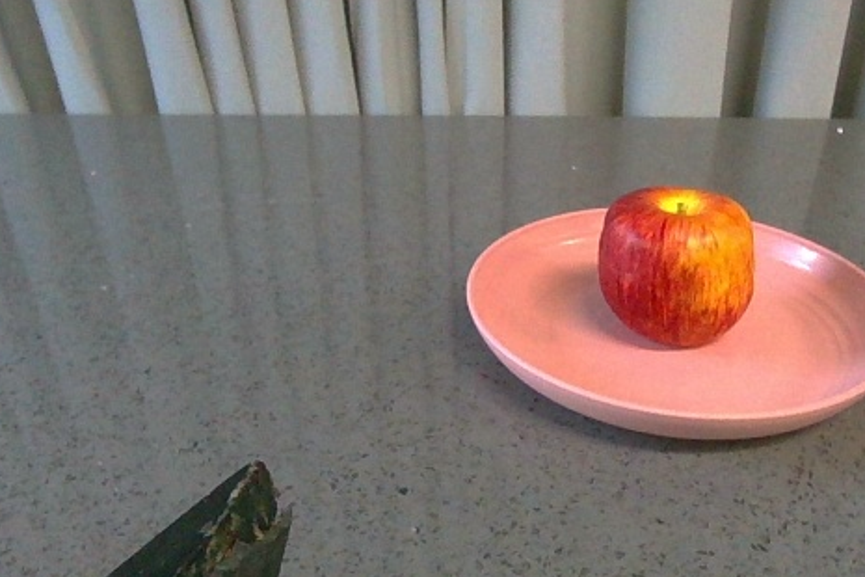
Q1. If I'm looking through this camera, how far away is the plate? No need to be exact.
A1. 34 centimeters

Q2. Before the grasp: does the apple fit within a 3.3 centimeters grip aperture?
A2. No

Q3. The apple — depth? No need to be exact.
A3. 30 centimeters

